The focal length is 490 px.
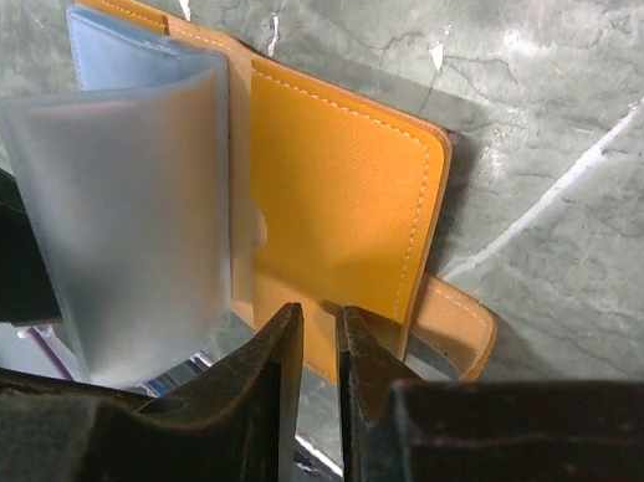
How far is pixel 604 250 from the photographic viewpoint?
95mm

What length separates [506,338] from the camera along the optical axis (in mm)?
119

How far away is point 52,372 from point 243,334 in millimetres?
319

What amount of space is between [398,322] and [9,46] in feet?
0.768

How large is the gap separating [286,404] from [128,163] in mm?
73

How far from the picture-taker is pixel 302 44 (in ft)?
0.410

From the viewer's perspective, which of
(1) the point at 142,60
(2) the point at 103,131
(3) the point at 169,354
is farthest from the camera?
(3) the point at 169,354

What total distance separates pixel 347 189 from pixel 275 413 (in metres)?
0.060

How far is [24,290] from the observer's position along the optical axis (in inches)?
6.24

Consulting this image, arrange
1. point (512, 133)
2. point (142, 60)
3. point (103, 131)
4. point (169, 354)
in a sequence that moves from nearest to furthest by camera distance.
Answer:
1. point (512, 133)
2. point (103, 131)
3. point (142, 60)
4. point (169, 354)

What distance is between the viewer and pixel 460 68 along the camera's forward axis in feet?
0.330

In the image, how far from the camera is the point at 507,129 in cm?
9.9

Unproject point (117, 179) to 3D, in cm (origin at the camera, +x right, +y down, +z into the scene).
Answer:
(-5.3, -1.6, 12.9)

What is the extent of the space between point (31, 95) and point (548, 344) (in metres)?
0.259

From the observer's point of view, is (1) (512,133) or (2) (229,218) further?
(2) (229,218)

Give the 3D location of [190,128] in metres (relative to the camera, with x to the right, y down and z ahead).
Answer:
(-0.036, -0.031, 0.136)

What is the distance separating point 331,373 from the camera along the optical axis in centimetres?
16.5

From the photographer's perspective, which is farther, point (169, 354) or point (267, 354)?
point (169, 354)

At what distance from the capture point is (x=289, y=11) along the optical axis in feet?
0.407

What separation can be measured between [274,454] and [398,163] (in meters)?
0.067

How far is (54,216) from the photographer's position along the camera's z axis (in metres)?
0.129

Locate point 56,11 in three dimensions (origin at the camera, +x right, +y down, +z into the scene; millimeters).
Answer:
(-106, -91, 199)

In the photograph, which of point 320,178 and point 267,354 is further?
point 320,178
